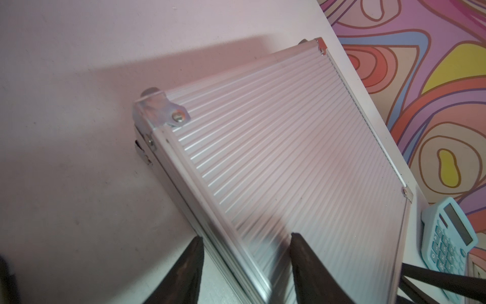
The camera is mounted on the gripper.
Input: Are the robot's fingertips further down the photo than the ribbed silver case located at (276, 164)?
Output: Yes.
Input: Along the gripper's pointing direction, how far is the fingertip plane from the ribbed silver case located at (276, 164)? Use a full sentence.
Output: The ribbed silver case lies ahead of the gripper tips, along the gripper axis, by 0.031 m.
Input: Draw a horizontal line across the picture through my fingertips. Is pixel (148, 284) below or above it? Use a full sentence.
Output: Pixel (148, 284) appears below the fingertips in the picture.
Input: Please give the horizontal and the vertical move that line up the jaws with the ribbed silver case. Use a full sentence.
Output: Relative to where the gripper currently aims, the ribbed silver case lies 0.021 m to the right and 0.032 m up.
